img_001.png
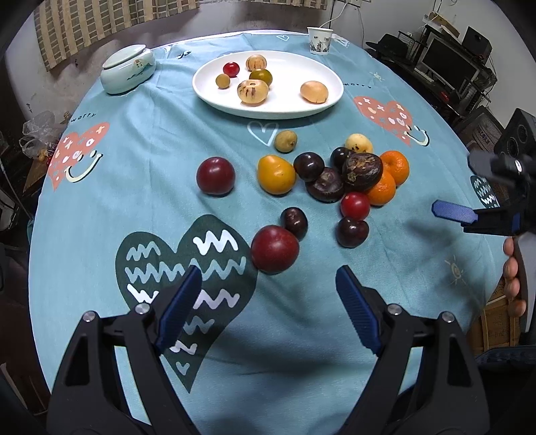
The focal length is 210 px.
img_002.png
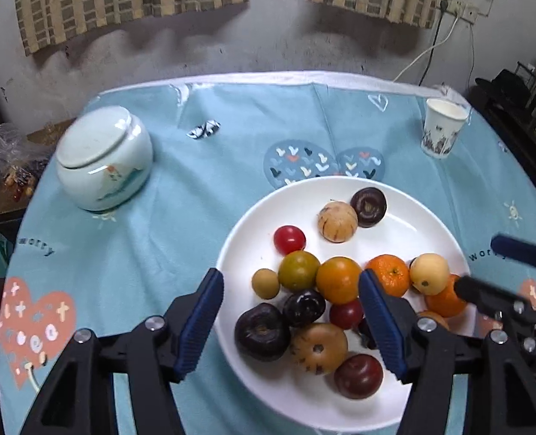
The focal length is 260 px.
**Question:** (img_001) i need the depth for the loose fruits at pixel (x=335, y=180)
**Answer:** The loose fruits at pixel (x=335, y=180) are at a depth of 207 millimetres.

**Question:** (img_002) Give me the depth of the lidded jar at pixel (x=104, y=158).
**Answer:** The lidded jar at pixel (x=104, y=158) is at a depth of 240 millimetres.

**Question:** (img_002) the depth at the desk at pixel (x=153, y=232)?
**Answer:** Along the camera's viewing axis, the desk at pixel (x=153, y=232) is 268 millimetres out.

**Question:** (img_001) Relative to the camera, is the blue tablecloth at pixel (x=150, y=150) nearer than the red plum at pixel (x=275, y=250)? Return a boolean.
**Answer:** false

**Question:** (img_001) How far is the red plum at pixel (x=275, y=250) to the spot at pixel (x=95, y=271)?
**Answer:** From the red plum at pixel (x=275, y=250) to the spot at pixel (x=95, y=271) it is 190 millimetres.

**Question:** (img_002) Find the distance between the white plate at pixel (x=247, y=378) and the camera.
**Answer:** The distance from the camera to the white plate at pixel (x=247, y=378) comes out to 173 millimetres.

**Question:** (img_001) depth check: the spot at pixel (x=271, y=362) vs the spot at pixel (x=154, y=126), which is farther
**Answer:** Of the spot at pixel (x=271, y=362) and the spot at pixel (x=154, y=126), the more distant from the viewpoint is the spot at pixel (x=154, y=126).

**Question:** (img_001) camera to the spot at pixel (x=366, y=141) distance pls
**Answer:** From where the picture was taken, the spot at pixel (x=366, y=141) is about 227 millimetres away.

